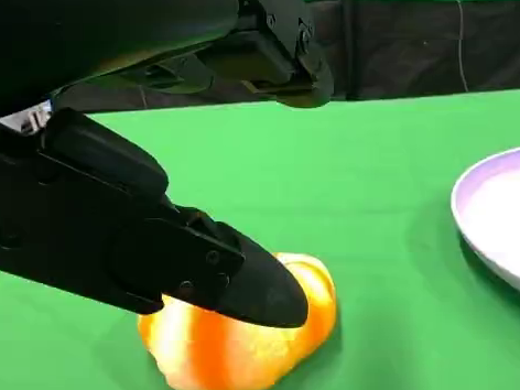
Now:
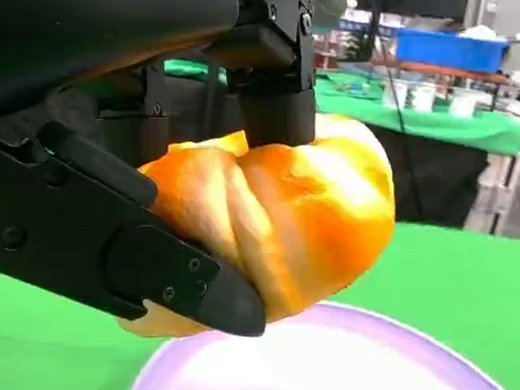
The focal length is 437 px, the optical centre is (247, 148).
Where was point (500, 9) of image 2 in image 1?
out of view
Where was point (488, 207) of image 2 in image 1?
out of view
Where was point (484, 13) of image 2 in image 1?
out of view
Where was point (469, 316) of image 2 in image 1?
out of view
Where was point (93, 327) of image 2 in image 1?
[376, 195]
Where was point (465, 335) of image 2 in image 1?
out of view
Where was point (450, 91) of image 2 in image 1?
out of view
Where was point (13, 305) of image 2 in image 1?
[308, 192]
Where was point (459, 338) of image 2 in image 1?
out of view
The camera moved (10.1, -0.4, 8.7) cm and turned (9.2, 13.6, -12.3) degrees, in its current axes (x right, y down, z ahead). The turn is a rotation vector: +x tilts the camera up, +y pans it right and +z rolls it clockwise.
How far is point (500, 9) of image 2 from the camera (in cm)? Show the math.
Same point in image 1: out of view, so can't triangulate
Estimated depth ≈ 134.0 cm
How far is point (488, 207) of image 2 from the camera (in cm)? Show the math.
Same point in image 1: out of view, so can't triangulate
Estimated depth ≈ 93.1 cm
